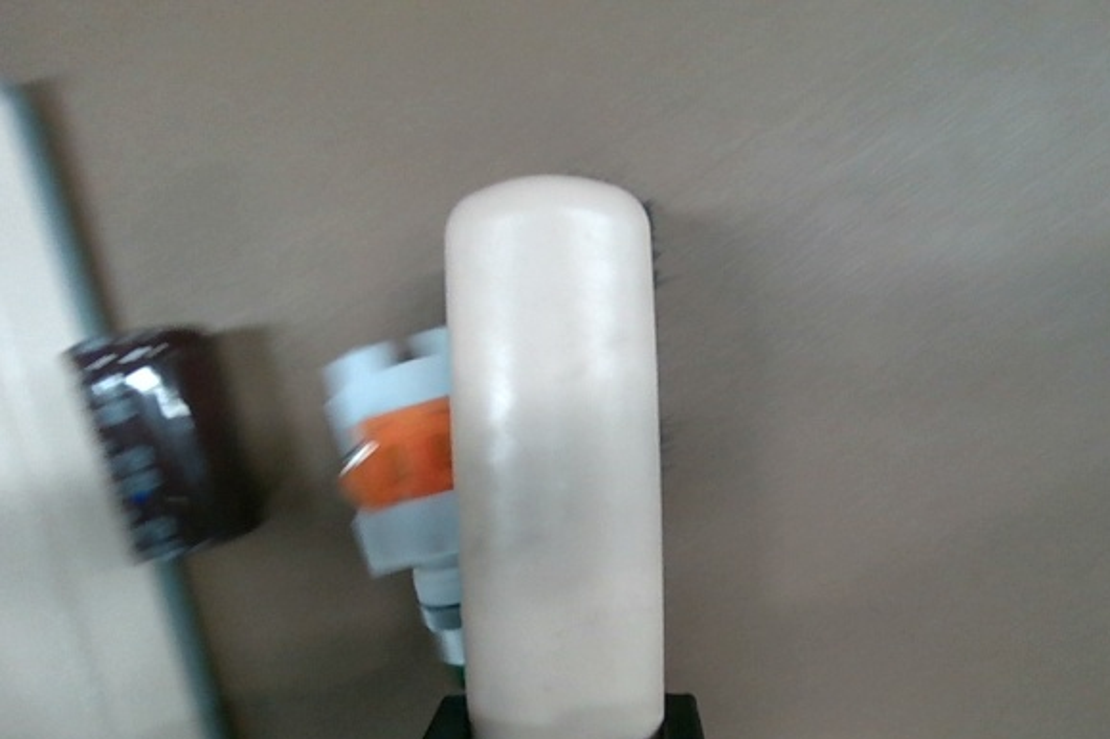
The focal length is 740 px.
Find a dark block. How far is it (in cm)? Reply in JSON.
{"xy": [155, 462], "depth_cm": 16.7}
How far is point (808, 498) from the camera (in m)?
0.182
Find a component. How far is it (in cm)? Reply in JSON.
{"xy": [393, 470], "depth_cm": 15.6}
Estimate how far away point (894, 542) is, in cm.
18.2
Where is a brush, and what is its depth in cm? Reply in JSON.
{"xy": [557, 481], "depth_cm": 13.1}
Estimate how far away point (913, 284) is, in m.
0.172
